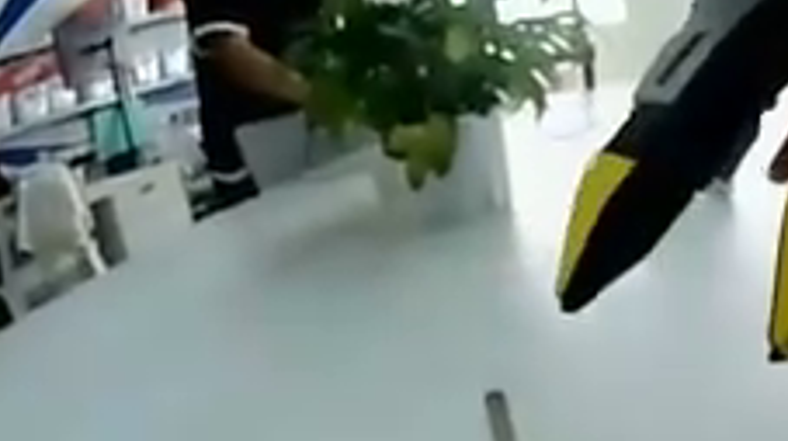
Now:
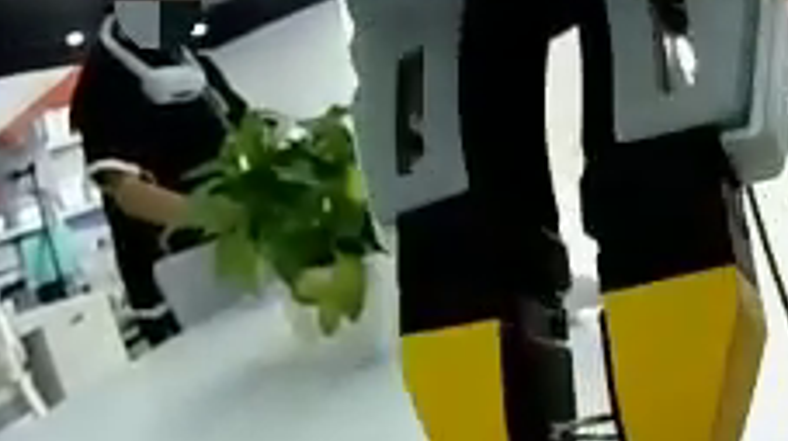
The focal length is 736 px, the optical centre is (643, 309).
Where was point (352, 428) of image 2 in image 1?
[434, 276]
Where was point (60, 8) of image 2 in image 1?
out of view
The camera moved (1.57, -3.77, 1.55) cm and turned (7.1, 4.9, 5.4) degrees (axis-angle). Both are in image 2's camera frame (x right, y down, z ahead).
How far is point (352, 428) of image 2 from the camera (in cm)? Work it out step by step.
Match in image 1: (434, 276)
Lens distortion: too large to triangulate
Depth ≈ 67.4 cm
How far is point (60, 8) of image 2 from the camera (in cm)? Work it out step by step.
Match in image 1: out of view, so can't triangulate
Depth ≈ 362.1 cm
